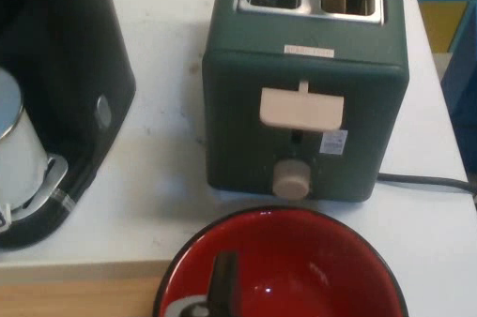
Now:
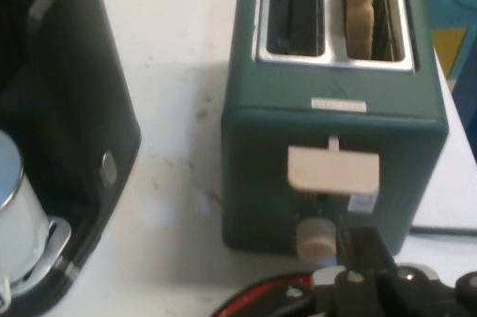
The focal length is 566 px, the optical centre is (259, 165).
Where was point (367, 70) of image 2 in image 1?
[338, 21]
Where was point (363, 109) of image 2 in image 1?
[331, 55]
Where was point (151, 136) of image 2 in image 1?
[145, 87]
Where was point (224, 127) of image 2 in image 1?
[205, 69]
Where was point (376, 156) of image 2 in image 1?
[341, 98]
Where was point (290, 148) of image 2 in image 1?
[263, 90]
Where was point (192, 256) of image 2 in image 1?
[179, 195]
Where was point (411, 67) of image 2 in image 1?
[380, 20]
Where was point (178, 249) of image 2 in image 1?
[167, 189]
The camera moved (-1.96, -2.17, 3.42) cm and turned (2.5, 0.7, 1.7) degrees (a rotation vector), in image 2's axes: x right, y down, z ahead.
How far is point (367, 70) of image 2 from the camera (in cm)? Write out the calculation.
In image 1: (338, 21)
Lens distortion: small
Without the rotation = (338, 21) rotated by (-2.5, -0.7, -1.7) degrees = (326, 45)
Parallax in x = 326 − 367 = -41 px
Pixels from centre = 326 − 259 = 67 px
Depth = (focal length × move right − pixels from centre × move ahead) / parallax = (566 × (-1.96) − 67 × 3.42) / (-41) = (-1109.36 − 229.14) / (-41) = -1338.5 / (-41) = 32.6 cm
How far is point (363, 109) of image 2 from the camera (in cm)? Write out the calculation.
In image 1: (331, 55)
Lens distortion: small
Without the rotation = (331, 55) rotated by (-2.5, -0.7, -1.7) degrees = (321, 79)
Parallax in x = 321 − 363 = -42 px
Pixels from centre = 321 − 259 = 62 px
Depth = (focal length × move right − pixels from centre × move ahead) / parallax = (566 × (-1.96) − 62 × 3.42) / (-42) = (-1109.36 − 212.04) / (-42) = -1321.4 / (-42) = 31.5 cm
